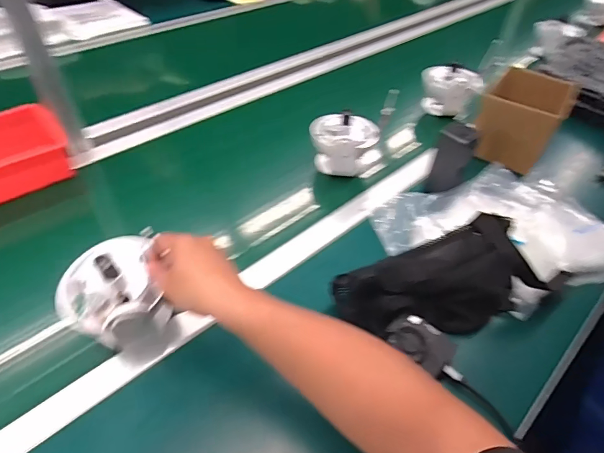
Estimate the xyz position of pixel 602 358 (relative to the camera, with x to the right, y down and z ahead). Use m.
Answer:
(0.605, 0.266, 0.791)

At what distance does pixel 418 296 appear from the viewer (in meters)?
0.525

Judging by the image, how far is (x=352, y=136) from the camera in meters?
0.716

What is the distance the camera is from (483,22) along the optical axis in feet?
5.226

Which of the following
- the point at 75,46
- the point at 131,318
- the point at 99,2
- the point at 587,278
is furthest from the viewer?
the point at 99,2

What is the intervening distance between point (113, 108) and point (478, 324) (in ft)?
4.687

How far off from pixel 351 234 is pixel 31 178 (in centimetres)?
56.9

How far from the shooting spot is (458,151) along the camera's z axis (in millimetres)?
653

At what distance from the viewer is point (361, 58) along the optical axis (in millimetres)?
1362

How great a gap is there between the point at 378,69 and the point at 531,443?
1251 mm

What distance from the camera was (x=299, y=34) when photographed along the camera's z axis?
1680 millimetres

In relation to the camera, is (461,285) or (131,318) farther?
(461,285)

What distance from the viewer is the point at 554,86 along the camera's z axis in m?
0.690

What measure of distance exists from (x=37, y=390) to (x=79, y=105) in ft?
3.863

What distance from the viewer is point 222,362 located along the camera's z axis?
52.5 cm

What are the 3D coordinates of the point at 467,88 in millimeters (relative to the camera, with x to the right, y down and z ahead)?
(366, -306, 869)

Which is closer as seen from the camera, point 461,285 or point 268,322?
point 268,322

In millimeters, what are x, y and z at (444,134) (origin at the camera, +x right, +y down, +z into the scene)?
(232, -149, 639)

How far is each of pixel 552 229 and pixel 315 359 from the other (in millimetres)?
481

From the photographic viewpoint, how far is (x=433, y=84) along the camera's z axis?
0.862 meters

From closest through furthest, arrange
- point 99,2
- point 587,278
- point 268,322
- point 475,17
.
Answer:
point 268,322 < point 587,278 < point 99,2 < point 475,17

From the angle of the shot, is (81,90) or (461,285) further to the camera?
(81,90)

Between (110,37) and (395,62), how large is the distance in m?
0.965
